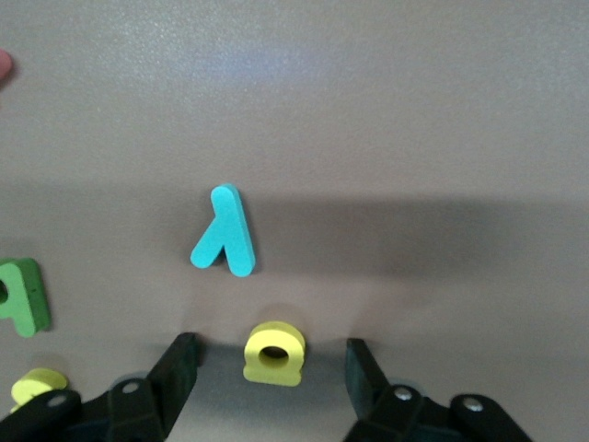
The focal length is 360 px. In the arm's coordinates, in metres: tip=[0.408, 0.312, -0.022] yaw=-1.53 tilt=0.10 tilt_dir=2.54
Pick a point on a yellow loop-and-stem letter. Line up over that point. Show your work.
Yellow loop-and-stem letter: at (273, 352)
Going straight down, the gripper lands at: (273, 352)
Offset right in the picture ~ 0.002 m
Offset up in the picture ~ 0.007 m
Picture right, in the arm's axes = (cos(yaw), sin(yaw)) = (cos(-1.53), sin(-1.53)) = (0.041, -0.999)
Picture up, in the arm's axes = (-sin(yaw), cos(yaw)) = (0.999, 0.041)
Move = offset right * picture right + offset up * picture up = 0.002 * (0.041, -0.999) + 0.007 * (0.999, 0.041) = (0.007, -0.002) m
New position = tip + move = (0.408, 0.312) + (0.007, -0.002) = (0.415, 0.310) m
Distance to move = sqrt(0.007**2 + (-0.002)**2) = 0.007 m
Already lined up (within 0.02 m)? 0.007 < 0.02, so yes
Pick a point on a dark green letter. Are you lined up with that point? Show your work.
Dark green letter: at (19, 294)
Going straight down, the gripper lands at: (273, 352)
Offset right in the picture ~ -0.099 m
Offset up in the picture ~ 0.036 m
Picture right, in the arm's axes = (cos(yaw), sin(yaw)) = (cos(-1.53), sin(-1.53)) = (0.041, -0.999)
Picture up, in the arm's axes = (-sin(yaw), cos(yaw)) = (0.999, 0.041)
Move = offset right * picture right + offset up * picture up = -0.099 * (0.041, -0.999) + 0.036 * (0.999, 0.041) = (0.032, 0.100) m
New position = tip + move = (0.408, 0.312) + (0.032, 0.100) = (0.440, 0.412) m
Distance to move = sqrt(0.032**2 + 0.100**2) = 0.105 m
Lined up (within 0.02 m)? 0.105 >= 0.02, so no
